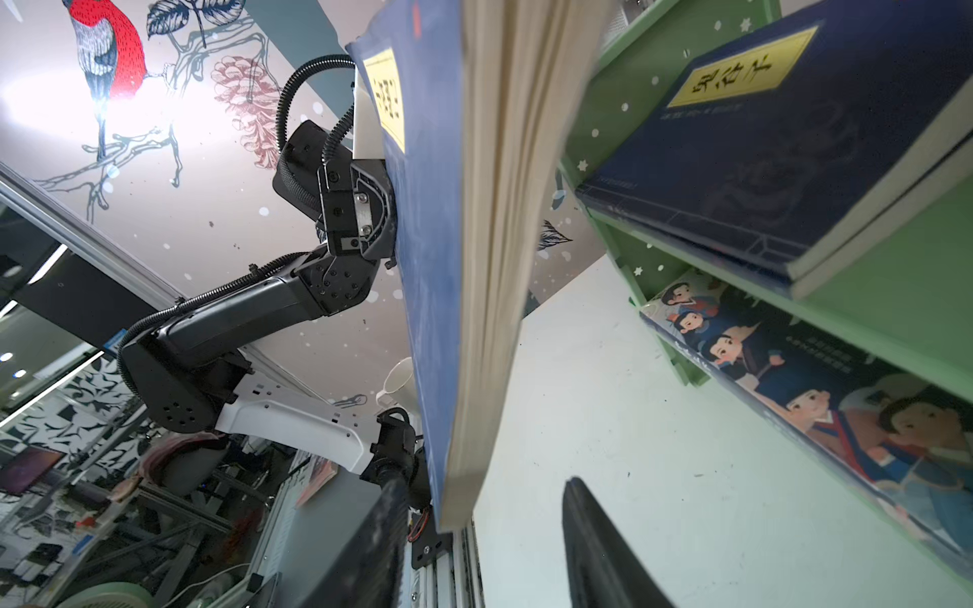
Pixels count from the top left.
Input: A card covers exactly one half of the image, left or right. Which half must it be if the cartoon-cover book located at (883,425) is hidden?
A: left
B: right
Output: B
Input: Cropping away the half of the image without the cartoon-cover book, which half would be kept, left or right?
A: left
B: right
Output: B
